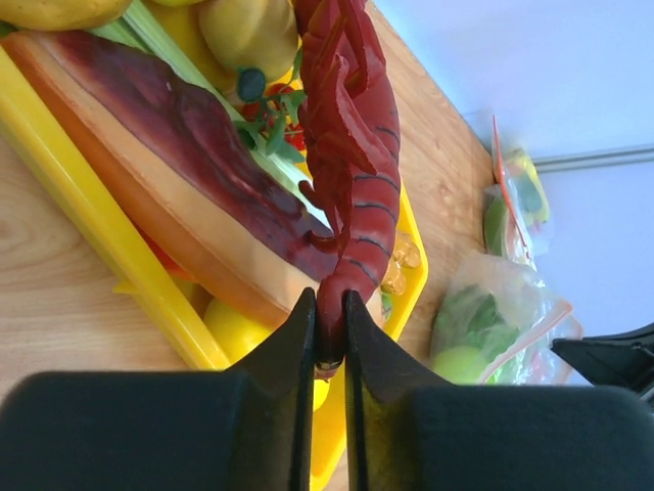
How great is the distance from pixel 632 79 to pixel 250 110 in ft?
2.07

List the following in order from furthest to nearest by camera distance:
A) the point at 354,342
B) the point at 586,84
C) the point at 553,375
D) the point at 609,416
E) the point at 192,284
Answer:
the point at 586,84 → the point at 553,375 → the point at 192,284 → the point at 354,342 → the point at 609,416

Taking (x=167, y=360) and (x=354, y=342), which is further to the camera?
(x=167, y=360)

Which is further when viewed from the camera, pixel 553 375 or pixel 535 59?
pixel 535 59

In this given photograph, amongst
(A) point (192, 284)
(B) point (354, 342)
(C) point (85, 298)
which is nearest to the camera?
(B) point (354, 342)

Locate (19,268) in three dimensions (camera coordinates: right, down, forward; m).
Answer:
(-0.148, 0.009, 0.186)

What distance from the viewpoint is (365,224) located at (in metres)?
0.16

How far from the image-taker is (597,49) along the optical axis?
0.54 meters

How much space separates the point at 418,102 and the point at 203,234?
1.496 feet

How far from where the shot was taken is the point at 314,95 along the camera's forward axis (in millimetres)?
159

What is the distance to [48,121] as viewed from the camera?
0.14 meters

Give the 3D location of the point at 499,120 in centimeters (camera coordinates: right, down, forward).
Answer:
(31.2, -24.2, 74.8)

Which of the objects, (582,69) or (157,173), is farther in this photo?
(582,69)

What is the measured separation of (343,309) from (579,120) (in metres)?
0.80

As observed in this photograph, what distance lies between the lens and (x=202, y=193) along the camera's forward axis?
0.19m

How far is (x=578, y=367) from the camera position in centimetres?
43.6

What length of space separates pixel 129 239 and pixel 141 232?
0.060 feet

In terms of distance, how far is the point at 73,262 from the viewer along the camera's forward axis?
0.20 m

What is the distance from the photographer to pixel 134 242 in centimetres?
16.7

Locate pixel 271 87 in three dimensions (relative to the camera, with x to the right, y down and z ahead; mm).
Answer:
(-41, -106, 263)

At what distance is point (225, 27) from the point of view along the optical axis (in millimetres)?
227

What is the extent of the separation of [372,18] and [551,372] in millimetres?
453

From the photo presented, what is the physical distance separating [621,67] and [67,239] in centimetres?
71.5
